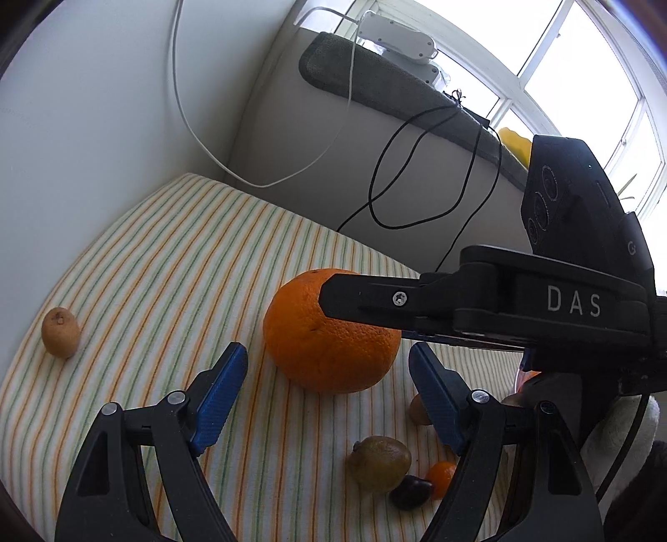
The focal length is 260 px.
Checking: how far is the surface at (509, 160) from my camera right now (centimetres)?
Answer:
around 30 centimetres
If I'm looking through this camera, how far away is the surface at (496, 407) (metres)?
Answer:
around 0.06 metres
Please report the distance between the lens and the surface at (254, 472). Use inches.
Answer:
around 4 inches
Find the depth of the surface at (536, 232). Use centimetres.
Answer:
around 12 centimetres
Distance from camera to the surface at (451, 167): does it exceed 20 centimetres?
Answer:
yes
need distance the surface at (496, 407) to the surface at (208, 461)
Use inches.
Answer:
around 5 inches
